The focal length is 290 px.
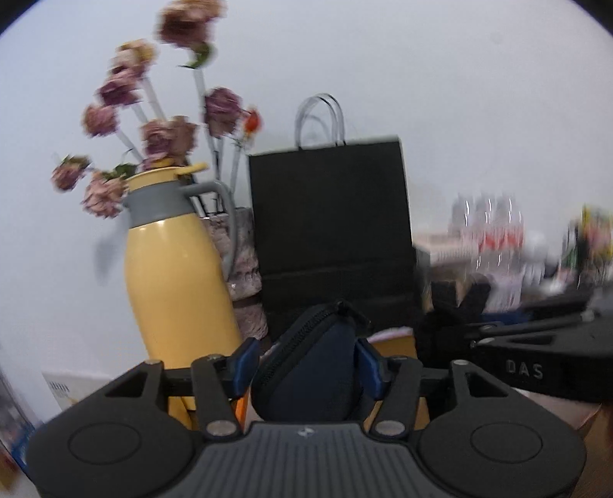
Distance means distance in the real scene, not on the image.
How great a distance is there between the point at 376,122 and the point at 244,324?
0.461 meters

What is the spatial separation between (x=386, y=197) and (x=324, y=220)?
0.105 meters

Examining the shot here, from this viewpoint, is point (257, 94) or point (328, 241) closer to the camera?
point (328, 241)

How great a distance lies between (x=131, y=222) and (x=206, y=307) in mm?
146

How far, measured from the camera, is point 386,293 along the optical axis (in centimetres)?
46.5

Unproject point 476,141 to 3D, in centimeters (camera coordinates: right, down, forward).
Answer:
(37.4, -24.7, 52.0)

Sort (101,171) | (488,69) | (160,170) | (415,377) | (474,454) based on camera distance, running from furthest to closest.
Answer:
1. (488,69)
2. (101,171)
3. (160,170)
4. (415,377)
5. (474,454)

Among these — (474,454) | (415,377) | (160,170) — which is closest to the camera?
(474,454)

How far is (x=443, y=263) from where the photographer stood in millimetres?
434

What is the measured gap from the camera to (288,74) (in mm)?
503

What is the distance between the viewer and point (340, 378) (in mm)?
124

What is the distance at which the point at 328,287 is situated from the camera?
1.540 feet

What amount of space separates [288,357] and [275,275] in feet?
1.163

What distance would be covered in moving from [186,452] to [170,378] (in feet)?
0.161

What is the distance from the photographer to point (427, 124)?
20.42 inches

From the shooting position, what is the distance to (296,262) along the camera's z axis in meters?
0.466

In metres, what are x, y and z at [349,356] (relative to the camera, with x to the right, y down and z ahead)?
(0.020, 0.051, 0.127)

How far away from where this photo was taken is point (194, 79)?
50.2cm

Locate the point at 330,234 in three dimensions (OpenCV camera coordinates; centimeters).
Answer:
(3.9, -2.3, 45.5)

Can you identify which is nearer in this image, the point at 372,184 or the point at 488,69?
the point at 372,184

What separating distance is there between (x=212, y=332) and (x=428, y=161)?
0.508 meters

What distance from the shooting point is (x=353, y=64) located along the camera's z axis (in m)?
0.497

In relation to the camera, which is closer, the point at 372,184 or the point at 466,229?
the point at 372,184
